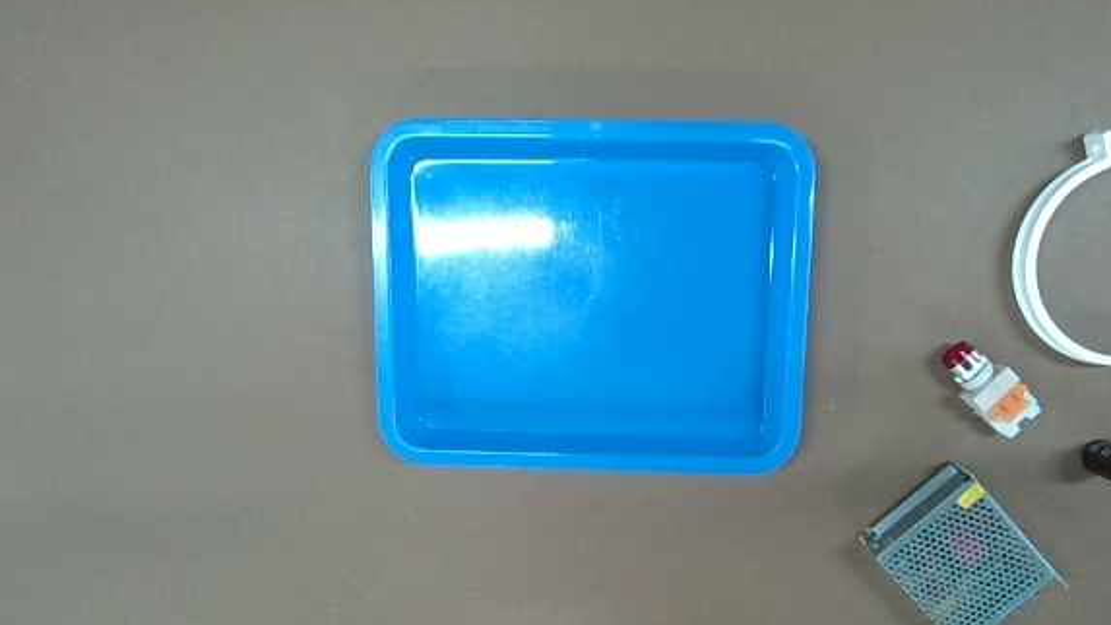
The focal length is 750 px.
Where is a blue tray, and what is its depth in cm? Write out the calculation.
Position in the image: (592, 286)
Edges: (375, 293), (807, 299)
Size in the image = √((807 − 375)² + (299 − 293)²) = 432 px
Real size ≈ 33.3 cm
Depth = focal length × real size / size in the image = 750 × 33.3 / 432 = 57.8 cm
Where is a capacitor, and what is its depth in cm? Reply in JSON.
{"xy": [1110, 460], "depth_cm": 57.1}
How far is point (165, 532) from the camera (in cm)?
64.6
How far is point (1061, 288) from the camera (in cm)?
58.7
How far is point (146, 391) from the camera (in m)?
0.625
